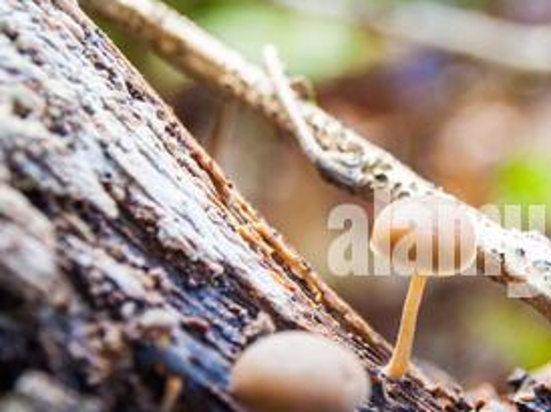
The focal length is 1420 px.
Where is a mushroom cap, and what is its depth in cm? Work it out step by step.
Position in the image: (300, 378)
Edges: (232, 372), (369, 384)
Apparent span = √((369 - 232)² + (384 - 372)²) = 138 px
Real span ≈ 1.7 cm
Distance from the camera = focal length × real span / apparent span = 1420 × 1.7 / 138 = 17.5 cm
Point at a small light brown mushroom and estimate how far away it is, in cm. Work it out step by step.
Position in the image: (421, 254)
Edges: (395, 374), (435, 195)
Apparent span = √((435 - 395)² + (374 - 195)²) = 183 px
Real span ≈ 2.6 cm
Distance from the camera = focal length × real span / apparent span = 1420 × 2.6 / 183 = 20.2 cm
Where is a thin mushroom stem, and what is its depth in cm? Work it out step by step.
Position in the image: (407, 326)
Edges: (395, 374), (419, 274)
Apparent span = √((419 - 395)² + (374 - 274)²) = 103 px
Real span ≈ 1.6 cm
Distance from the camera = focal length × real span / apparent span = 1420 × 1.6 / 103 = 22.1 cm
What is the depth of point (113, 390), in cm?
17.8
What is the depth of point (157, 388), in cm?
18.2
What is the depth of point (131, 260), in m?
0.188
